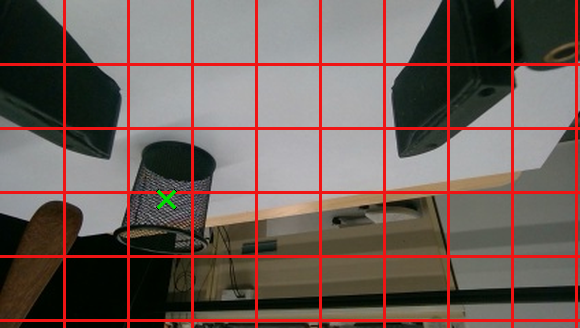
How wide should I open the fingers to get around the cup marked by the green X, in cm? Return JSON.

{"estimate_cm": 7.7}

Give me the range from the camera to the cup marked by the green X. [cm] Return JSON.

{"estimate_cm": 28.5}

